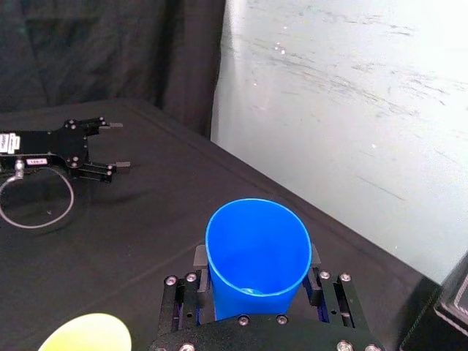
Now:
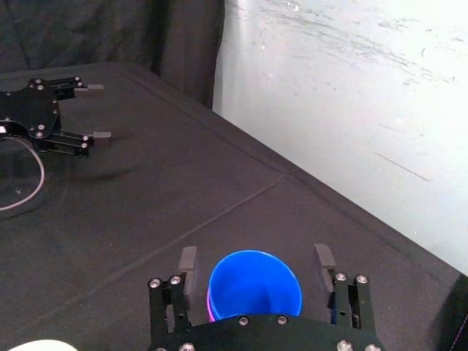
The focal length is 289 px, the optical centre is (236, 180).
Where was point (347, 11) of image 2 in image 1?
[326, 55]
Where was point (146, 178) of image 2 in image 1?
[156, 200]
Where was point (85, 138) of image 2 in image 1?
[109, 167]
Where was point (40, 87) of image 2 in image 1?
[73, 126]
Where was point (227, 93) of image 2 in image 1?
[223, 123]
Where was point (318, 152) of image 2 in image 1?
[307, 176]
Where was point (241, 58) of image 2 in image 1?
[236, 93]
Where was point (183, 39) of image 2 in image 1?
[183, 77]
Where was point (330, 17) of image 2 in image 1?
[311, 60]
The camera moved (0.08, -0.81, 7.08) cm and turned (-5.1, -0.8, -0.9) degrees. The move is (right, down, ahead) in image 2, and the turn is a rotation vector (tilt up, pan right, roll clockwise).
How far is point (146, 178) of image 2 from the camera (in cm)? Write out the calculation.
Same point in image 1: (156, 200)
Lens distortion: small
With the camera's turn undone = (156, 200) rotated by (5.1, 0.8, 0.9) degrees = (160, 173)
Shift in x = 160 − 146 = 14 px
Pixels from centre = 160 − 236 = -76 px
Depth = (focal length × move right − pixels from centre × move ahead) / shift = (289 × 0.08 − (-76) × 7.08) / 14 = (23.12 − (-538.08)) / 14 = 561.2 / 14 = 40.1 cm
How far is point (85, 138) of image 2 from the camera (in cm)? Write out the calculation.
Same point in image 1: (109, 167)
Lens distortion: small
With the camera's turn undone = (109, 167) rotated by (5.1, 0.8, 0.9) degrees = (113, 139)
Shift in x = 113 − 85 = 28 px
Pixels from centre = 113 − 236 = -123 px
Depth = (focal length × move right − pixels from centre × move ahead) / shift = (289 × 0.08 − (-123) × 7.08) / 28 = (23.12 − (-870.84)) / 28 = 893.96 / 28 = 31.9 cm
